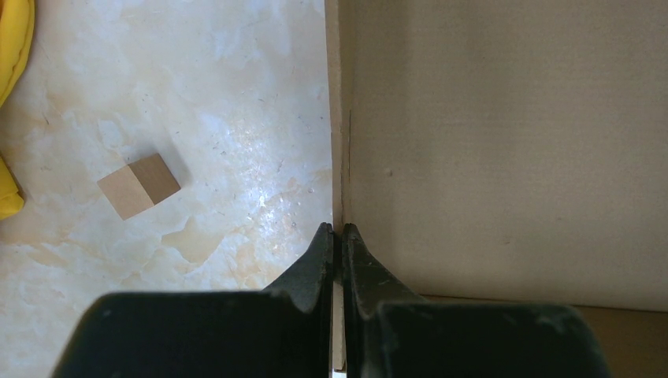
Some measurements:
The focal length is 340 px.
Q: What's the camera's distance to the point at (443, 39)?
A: Its depth is about 0.157 metres.
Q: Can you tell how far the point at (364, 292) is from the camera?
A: The depth is 0.077 metres.
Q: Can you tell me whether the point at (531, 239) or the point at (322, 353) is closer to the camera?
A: The point at (322, 353), it seems.
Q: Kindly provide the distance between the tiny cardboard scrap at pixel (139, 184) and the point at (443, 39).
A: ~0.168 metres
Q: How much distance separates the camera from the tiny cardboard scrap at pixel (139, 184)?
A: It's roughly 0.177 metres from the lens.
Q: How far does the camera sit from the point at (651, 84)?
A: I'd estimate 0.153 metres.
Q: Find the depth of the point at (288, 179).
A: It's 0.192 metres away.
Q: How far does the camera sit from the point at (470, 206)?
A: Depth: 0.182 metres.
